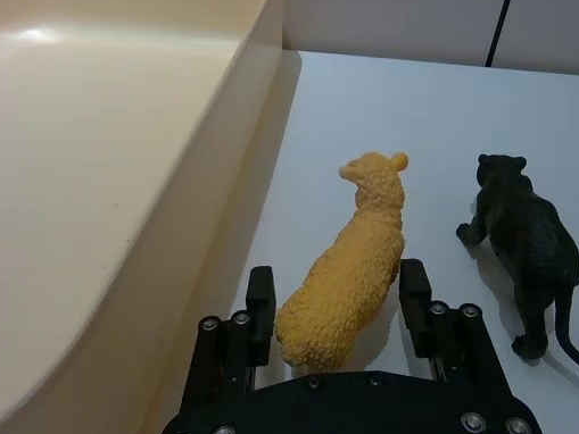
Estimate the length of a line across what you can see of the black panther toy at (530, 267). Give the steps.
Actual size ≈ 9.8 cm
Opposite edges: (478, 161), (578, 365)
Size in the image = √((578 - 478)² + (365 - 161)²) = 227 px
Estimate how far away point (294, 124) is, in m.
0.294
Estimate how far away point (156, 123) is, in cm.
29.1
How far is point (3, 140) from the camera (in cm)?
27.5
